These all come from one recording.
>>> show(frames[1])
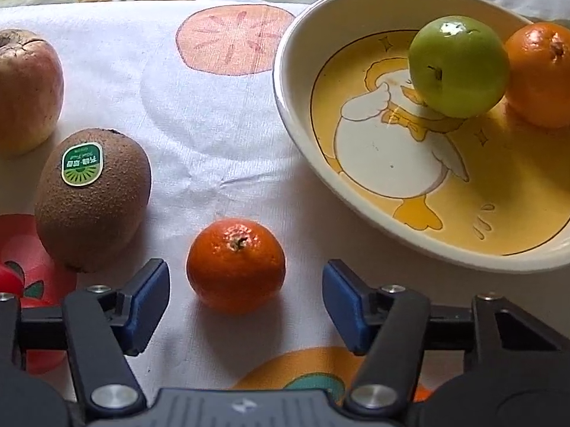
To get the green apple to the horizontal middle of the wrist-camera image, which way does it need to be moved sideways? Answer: Left
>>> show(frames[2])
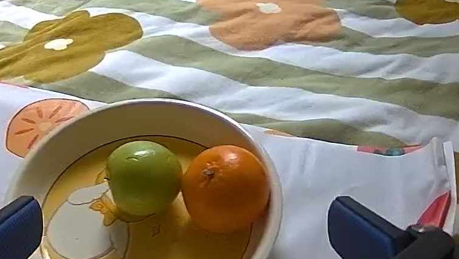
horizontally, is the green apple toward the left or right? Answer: Left
